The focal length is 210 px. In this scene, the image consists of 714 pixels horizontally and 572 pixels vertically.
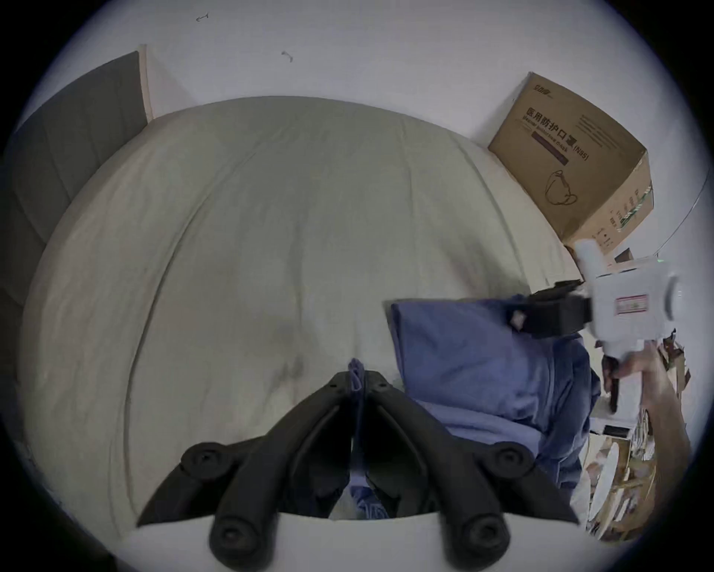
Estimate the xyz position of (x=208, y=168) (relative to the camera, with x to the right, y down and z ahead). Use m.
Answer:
(-0.229, -0.183, 0.241)

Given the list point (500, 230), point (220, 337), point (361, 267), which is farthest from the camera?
point (500, 230)

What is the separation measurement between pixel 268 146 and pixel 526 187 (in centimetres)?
86.5

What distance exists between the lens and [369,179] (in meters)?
0.293

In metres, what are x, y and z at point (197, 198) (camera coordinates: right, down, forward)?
(-0.207, -0.115, 0.208)

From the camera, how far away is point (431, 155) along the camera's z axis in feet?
1.383

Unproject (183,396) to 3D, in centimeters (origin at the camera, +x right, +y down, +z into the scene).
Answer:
(-13.5, 8.5, 11.4)

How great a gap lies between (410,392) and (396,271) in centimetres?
11.9

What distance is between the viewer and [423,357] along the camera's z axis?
171 mm

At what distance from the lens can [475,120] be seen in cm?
62.7

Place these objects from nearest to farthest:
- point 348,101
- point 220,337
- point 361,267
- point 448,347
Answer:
1. point 220,337
2. point 448,347
3. point 361,267
4. point 348,101

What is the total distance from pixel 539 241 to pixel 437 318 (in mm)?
426

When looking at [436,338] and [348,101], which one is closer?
[436,338]

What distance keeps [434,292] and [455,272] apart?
0.048 metres

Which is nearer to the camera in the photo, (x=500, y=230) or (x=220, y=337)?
(x=220, y=337)

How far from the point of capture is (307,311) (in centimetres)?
17.4

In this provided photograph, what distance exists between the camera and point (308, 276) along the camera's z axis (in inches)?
7.51

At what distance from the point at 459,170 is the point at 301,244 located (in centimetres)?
43.3

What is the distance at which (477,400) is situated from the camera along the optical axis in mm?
155

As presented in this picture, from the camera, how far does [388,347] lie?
175mm

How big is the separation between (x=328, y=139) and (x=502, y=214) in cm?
38.9

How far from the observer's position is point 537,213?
1.572 ft

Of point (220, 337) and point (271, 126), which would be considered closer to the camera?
point (220, 337)
